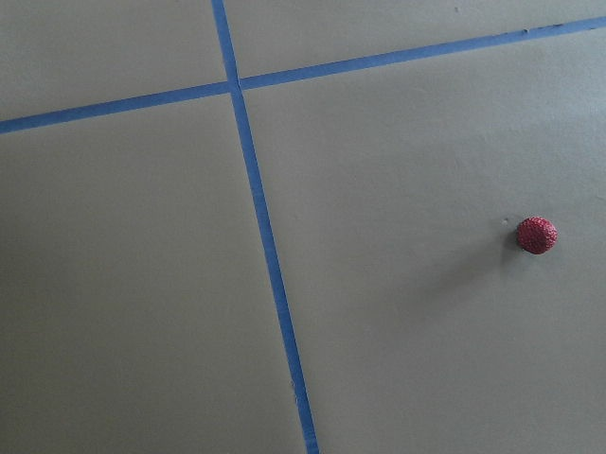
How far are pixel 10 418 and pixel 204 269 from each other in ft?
0.61

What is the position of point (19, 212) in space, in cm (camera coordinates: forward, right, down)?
(34.4, -22.3, -1.4)

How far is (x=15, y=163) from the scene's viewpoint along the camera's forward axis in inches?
13.62

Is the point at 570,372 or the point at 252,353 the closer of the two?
the point at 252,353

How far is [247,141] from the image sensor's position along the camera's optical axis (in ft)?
1.20

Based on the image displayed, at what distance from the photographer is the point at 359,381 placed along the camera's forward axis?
363mm

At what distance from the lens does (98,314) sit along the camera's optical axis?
1.135ft

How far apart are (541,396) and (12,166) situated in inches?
18.70

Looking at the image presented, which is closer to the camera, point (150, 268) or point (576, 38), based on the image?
point (150, 268)

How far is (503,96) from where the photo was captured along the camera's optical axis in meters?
0.39

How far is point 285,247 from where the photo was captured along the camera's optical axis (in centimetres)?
36.3

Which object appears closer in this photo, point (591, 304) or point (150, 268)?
point (150, 268)

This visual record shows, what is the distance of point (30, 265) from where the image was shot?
34.3 centimetres

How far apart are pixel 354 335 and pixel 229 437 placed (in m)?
0.13

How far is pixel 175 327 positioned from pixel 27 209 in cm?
14.8

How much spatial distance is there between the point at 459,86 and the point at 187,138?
0.782 feet

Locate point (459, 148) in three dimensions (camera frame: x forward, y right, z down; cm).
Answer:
(38.2, 13.5, -7.0)

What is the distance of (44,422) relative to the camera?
33.8 centimetres

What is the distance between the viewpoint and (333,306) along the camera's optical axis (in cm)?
36.4

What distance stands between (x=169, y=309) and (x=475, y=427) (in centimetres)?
27.3

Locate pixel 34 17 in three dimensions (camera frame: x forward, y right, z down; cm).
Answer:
(35.3, -21.7, -17.2)
